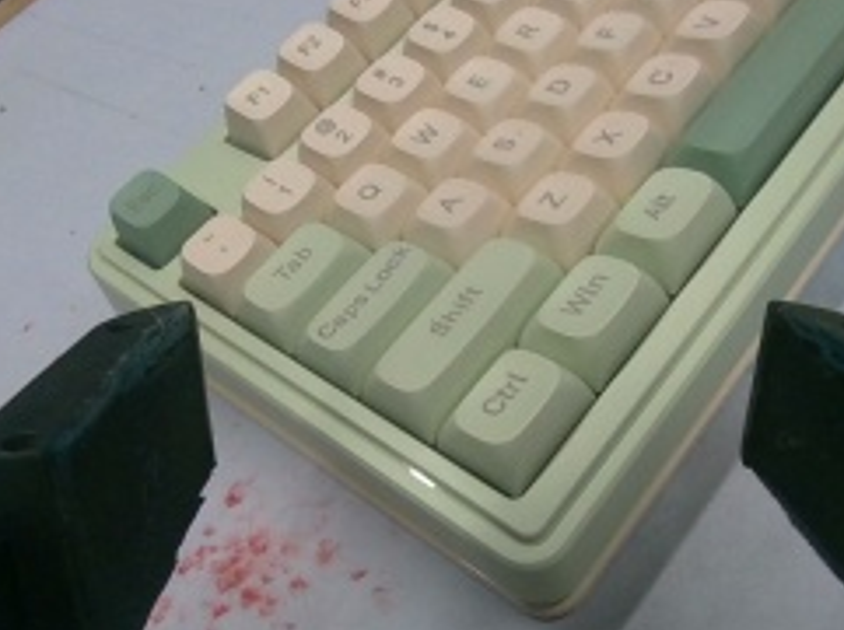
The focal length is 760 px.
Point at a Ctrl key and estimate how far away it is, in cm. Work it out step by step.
Pixel: (513, 411)
Edges: (473, 469), (555, 364)
Apparent span = sqrt((555 - 473)**2 + (469 - 364)**2) = 133 px
Actual span ~ 2.2 cm
Depth = focal length * actual span / apparent span = 760 * 2.2 / 133 = 12.6 cm
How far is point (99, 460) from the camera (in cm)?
7.8
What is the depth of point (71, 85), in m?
0.307
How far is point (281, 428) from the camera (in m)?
0.162
